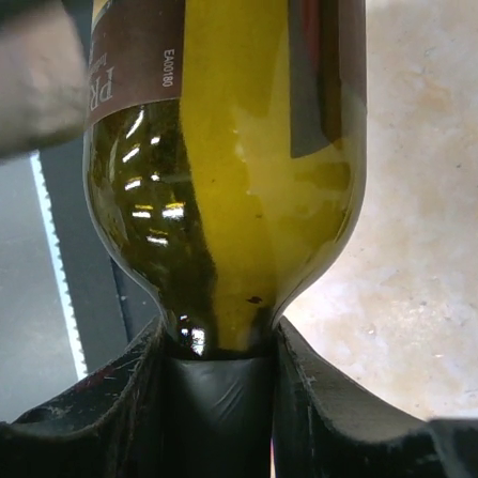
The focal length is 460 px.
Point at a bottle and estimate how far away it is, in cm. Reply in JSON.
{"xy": [224, 179], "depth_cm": 9.5}
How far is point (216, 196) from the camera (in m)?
0.095
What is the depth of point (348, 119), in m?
0.105
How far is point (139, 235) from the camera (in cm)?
10.2
